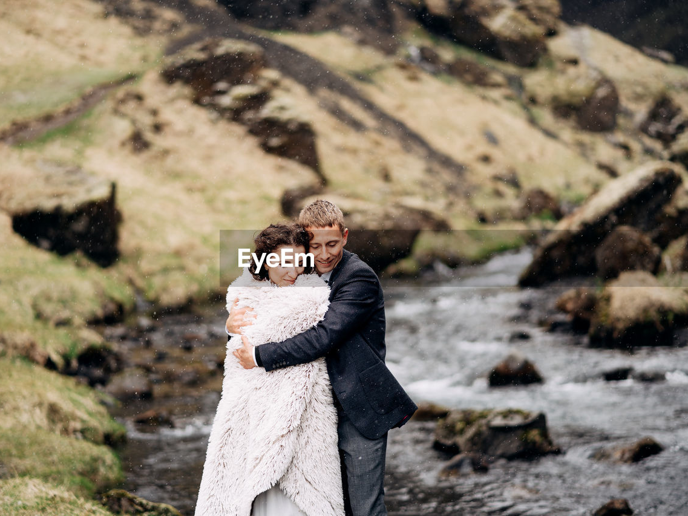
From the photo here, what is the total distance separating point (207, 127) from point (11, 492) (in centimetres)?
2714

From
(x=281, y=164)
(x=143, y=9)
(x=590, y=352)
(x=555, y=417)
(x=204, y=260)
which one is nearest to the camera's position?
(x=555, y=417)

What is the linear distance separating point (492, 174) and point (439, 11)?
20.6m

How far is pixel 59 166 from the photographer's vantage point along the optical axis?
20.3 m

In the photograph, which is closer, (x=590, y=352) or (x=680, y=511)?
(x=680, y=511)

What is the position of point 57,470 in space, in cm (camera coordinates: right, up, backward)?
(-275, -205, -643)

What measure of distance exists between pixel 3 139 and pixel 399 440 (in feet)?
62.8

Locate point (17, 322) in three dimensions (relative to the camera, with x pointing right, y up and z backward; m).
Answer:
(-5.91, -1.17, -12.09)

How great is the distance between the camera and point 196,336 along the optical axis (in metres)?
15.3

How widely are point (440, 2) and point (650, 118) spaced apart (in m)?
17.6

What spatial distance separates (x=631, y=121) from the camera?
47.9m

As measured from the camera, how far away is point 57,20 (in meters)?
34.4

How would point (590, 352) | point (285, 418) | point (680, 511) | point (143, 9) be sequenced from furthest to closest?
1. point (143, 9)
2. point (590, 352)
3. point (680, 511)
4. point (285, 418)

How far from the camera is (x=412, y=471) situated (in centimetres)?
767

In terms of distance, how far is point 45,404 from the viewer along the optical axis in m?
8.00

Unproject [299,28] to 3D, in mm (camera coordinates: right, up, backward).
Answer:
(-3109, 15951, -46591)

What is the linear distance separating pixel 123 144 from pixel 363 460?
25.2 m

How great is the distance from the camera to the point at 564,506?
254 inches

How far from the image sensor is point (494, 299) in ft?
60.8

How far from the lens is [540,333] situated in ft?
48.2

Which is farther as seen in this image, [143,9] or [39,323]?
[143,9]

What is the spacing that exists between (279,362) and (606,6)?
6314 centimetres
